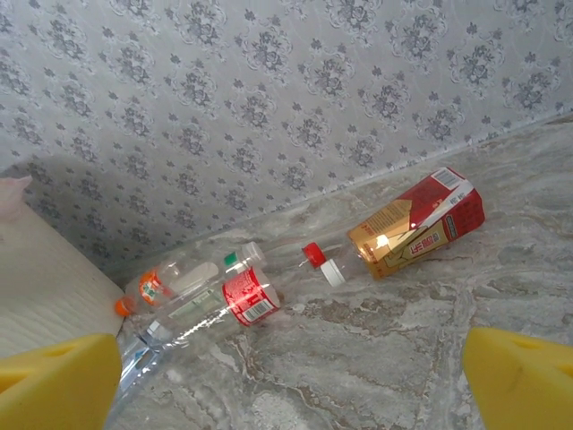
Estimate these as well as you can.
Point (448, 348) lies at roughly 31.8 cm from the camera.
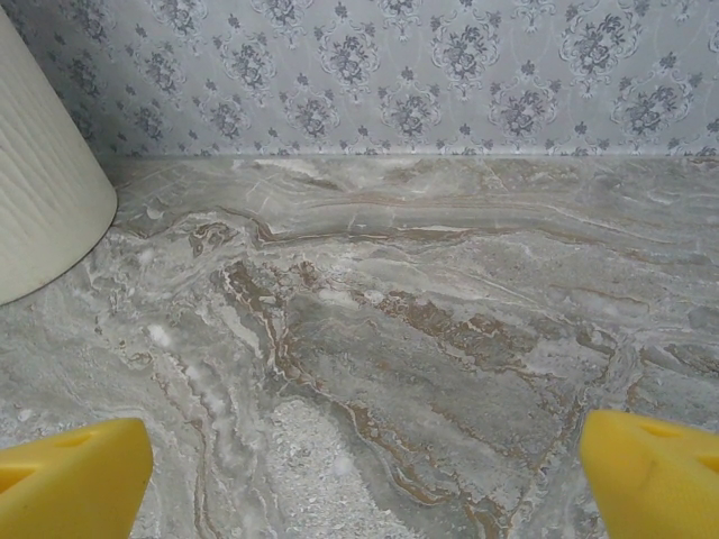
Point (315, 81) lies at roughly 47.5 cm from the camera.
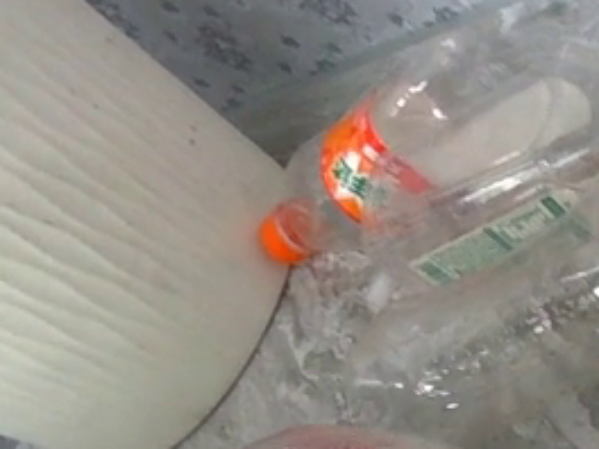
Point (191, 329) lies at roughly 46.3 cm from the camera.
